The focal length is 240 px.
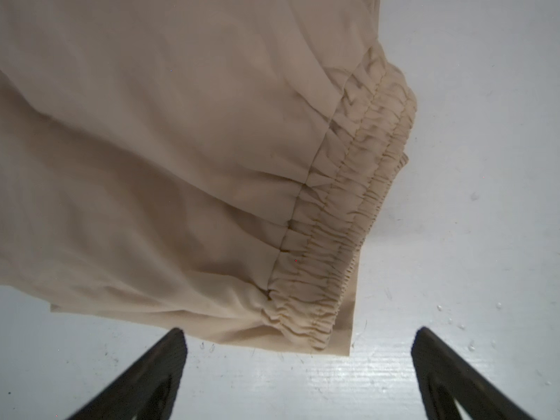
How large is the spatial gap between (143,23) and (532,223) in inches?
10.27

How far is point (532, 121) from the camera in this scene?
5.60 inches

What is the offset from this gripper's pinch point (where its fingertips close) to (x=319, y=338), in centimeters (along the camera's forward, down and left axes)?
(3.6, 1.7, -1.5)

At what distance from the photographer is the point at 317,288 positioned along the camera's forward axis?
0.420ft

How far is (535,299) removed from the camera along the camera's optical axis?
14.4 cm

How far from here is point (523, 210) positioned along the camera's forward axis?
0.144 meters

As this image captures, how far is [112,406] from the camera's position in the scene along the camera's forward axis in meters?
0.065

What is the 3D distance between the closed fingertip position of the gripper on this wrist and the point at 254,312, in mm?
44

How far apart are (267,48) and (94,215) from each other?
12.4 cm

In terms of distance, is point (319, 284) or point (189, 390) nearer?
point (319, 284)

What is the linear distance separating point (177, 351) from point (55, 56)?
0.524 ft

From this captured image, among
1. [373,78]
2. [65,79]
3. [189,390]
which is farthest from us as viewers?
[189,390]

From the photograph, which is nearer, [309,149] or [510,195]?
[309,149]

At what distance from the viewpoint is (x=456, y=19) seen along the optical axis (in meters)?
0.149

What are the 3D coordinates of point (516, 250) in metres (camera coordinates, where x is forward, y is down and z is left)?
(0.146, 0.025, -0.157)

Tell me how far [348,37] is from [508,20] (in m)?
0.127

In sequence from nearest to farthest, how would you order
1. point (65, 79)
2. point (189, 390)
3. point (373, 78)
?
point (373, 78) < point (65, 79) < point (189, 390)

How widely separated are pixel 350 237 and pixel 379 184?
0.031 metres

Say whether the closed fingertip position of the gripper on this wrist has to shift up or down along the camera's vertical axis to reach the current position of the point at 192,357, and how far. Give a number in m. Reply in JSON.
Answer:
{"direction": "down", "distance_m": 0.053}

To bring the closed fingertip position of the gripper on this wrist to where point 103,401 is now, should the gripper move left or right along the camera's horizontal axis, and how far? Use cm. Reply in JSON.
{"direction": "left", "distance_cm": 5.2}

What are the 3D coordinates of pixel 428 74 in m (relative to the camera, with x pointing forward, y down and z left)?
(0.152, -0.087, -0.102)

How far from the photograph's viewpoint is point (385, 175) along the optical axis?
0.404ft

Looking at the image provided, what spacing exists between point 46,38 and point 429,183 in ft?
0.790

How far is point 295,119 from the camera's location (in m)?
0.123

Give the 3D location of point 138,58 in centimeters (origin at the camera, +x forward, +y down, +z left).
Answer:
(13.2, -7.6, 7.5)

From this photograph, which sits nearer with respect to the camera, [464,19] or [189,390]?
[464,19]

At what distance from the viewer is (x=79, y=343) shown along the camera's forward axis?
0.197 metres
